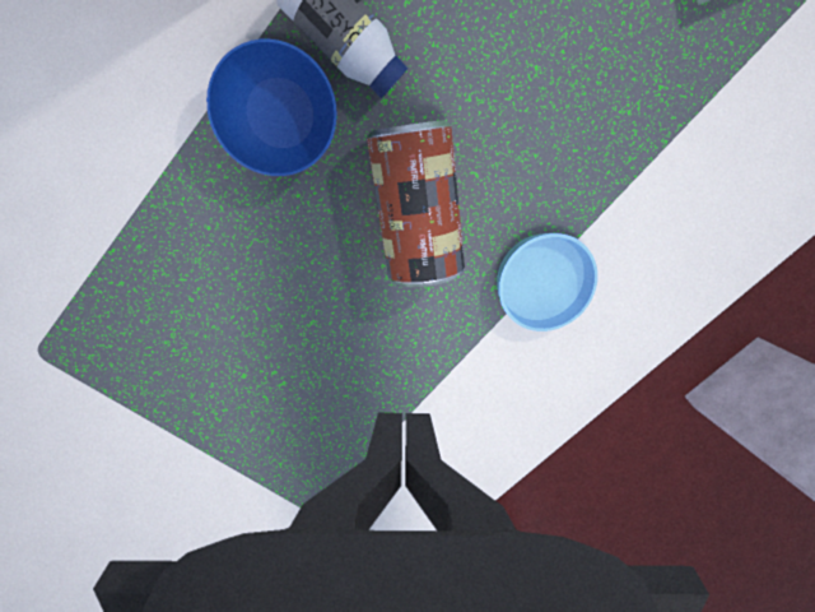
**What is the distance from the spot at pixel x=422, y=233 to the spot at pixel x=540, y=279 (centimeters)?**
15 centimetres

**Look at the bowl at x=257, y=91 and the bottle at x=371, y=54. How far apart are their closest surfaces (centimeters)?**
1 centimetre

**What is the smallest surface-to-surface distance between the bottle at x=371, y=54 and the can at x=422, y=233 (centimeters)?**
2 centimetres

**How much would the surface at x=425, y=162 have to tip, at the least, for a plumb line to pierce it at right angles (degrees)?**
10°

